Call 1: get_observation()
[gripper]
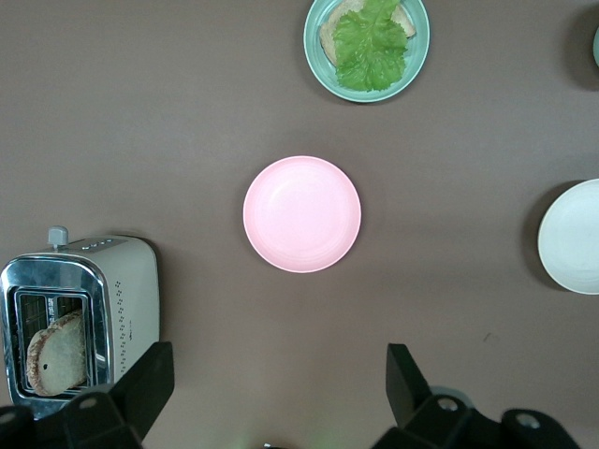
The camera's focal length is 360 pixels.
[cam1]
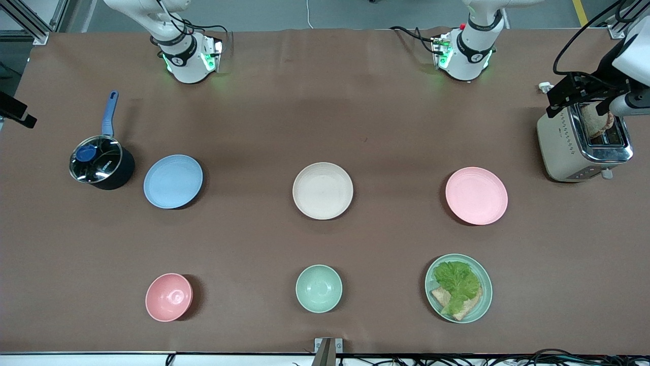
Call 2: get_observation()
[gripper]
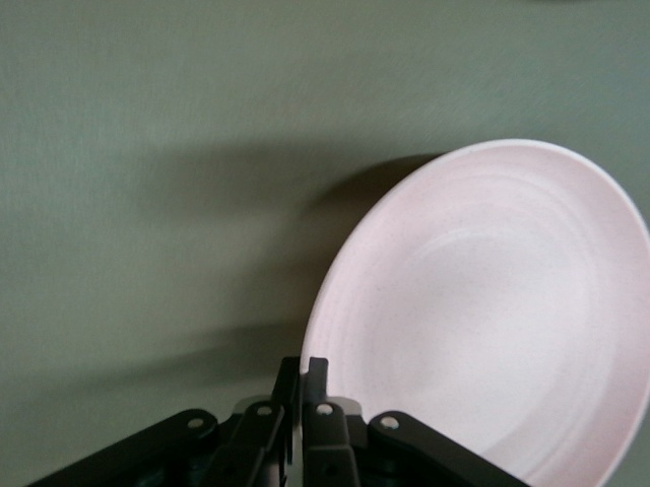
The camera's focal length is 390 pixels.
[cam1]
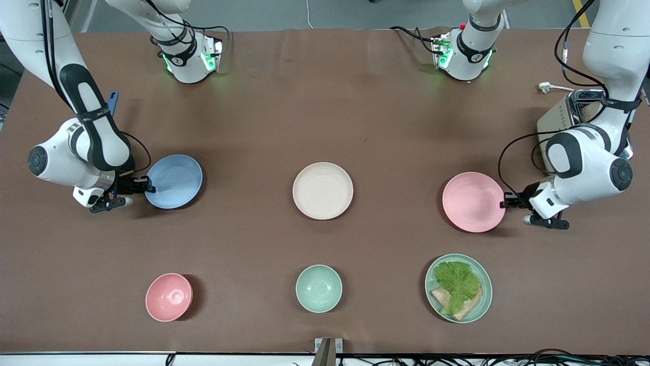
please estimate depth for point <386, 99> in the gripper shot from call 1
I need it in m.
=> 0.607 meters.
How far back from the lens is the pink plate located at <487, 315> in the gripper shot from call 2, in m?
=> 0.197 meters.
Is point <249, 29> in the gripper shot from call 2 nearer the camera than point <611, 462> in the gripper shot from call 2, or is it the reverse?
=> Point <249, 29> in the gripper shot from call 2.
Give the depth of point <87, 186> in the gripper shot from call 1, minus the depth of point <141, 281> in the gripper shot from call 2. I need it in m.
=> 0.480 meters.
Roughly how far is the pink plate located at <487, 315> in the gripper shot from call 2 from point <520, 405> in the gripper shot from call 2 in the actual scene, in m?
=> 0.058 meters.
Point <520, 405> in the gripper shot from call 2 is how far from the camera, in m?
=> 0.212 meters.
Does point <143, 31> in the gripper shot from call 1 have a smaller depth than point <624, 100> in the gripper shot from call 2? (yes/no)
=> No.
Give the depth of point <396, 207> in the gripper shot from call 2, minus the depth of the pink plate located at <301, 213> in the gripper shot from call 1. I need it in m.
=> -0.471 meters.
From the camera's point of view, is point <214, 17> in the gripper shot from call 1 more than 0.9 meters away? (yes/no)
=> No.
